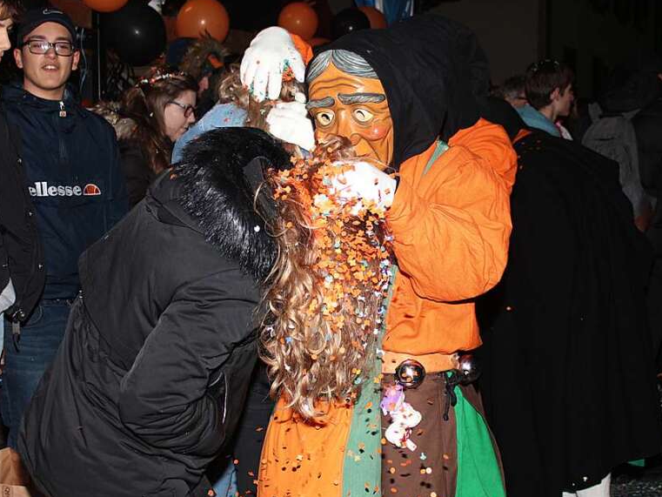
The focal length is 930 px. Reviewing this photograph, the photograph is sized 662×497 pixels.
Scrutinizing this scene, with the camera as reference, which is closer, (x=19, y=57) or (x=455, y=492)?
(x=455, y=492)

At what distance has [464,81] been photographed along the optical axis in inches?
97.0

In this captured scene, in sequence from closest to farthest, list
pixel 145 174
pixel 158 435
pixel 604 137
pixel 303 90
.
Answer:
pixel 158 435 < pixel 303 90 < pixel 145 174 < pixel 604 137

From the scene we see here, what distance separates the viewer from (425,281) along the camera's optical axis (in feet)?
7.10

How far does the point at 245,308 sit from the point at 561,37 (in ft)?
50.9

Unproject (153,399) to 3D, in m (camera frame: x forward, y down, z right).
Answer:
(1.93, 0.31, -0.37)

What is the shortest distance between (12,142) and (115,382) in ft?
5.34

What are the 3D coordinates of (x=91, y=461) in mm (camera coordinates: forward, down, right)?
(2082, 477, -535)

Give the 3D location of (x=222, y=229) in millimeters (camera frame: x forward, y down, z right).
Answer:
(1899, -39, -222)

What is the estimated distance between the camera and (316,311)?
79.8 inches

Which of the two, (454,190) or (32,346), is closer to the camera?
(454,190)

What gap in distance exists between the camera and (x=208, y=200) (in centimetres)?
191

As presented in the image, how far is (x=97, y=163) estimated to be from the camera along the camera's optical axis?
12.2 ft

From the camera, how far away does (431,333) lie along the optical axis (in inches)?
93.0

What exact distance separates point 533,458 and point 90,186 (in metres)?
2.06

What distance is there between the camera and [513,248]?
3714mm

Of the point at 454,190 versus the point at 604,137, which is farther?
the point at 604,137

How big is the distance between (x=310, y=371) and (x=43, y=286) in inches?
64.4

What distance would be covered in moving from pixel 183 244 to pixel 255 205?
0.17 metres

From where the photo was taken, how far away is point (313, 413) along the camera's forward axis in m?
2.25

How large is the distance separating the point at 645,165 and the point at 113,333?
3755 mm

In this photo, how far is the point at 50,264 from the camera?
3.48 metres

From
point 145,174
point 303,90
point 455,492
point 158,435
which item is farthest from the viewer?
point 145,174
